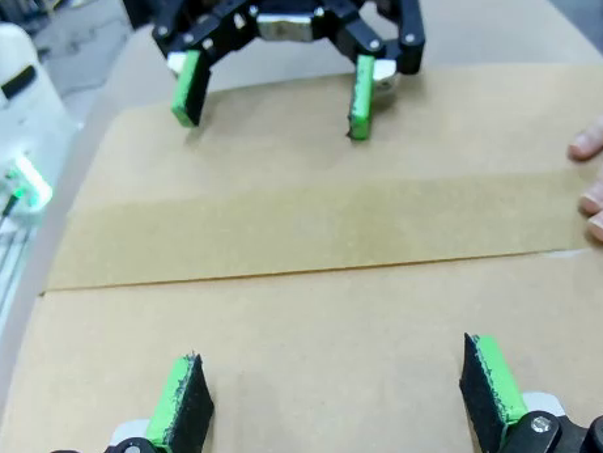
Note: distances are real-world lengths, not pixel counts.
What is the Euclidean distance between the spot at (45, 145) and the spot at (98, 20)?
297.1 cm
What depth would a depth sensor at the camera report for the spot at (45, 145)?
56.6 cm
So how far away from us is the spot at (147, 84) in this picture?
52.5 cm
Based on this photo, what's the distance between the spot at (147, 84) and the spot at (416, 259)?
45.0 cm
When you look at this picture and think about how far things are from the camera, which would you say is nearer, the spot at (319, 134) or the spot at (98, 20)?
the spot at (319, 134)
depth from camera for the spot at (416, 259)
18.0 cm
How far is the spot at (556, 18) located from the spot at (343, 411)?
59.4 cm
